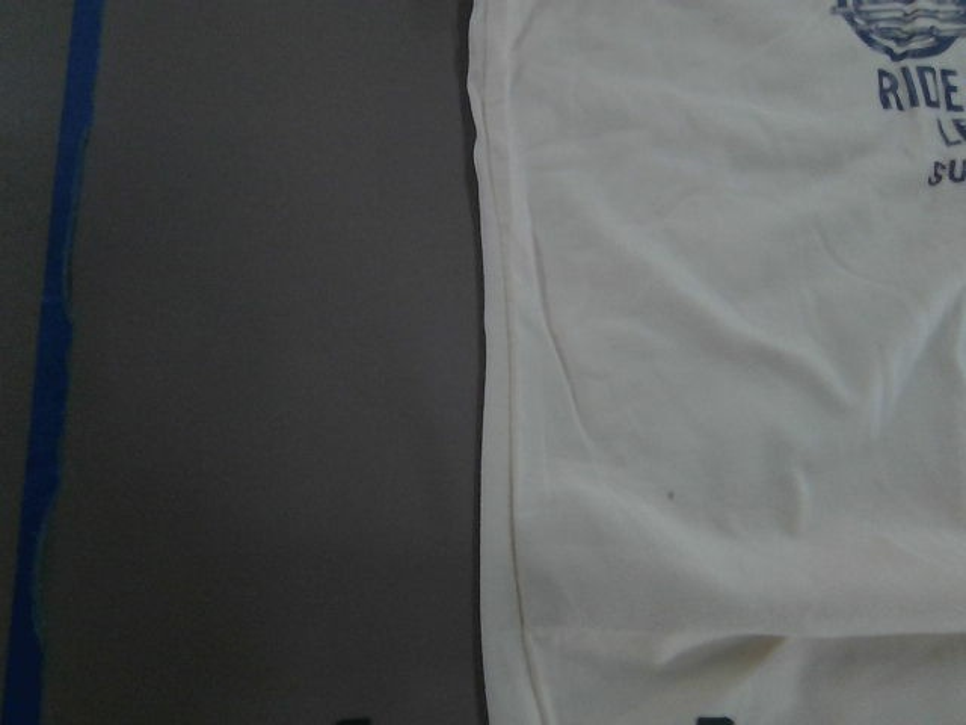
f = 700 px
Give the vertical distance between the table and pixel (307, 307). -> 0.0 cm
